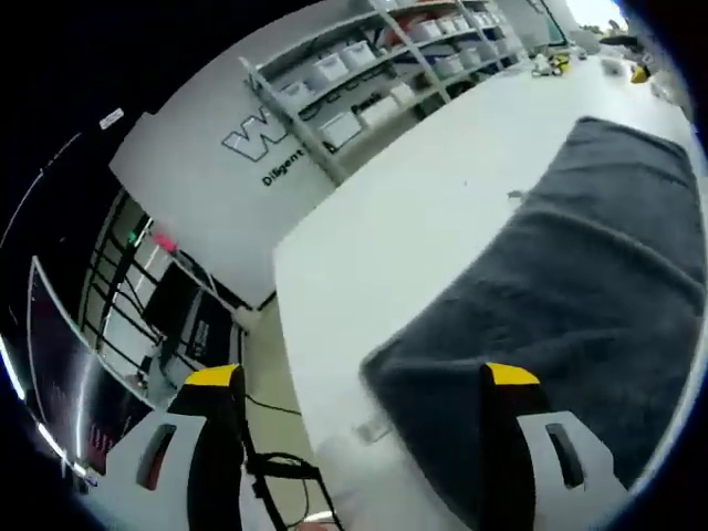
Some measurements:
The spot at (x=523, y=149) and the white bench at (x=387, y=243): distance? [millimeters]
Straight line: 367 mm.
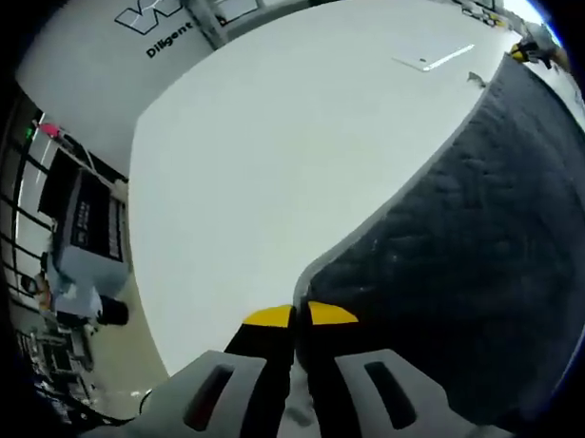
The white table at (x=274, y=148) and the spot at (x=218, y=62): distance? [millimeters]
Straight line: 422 mm.
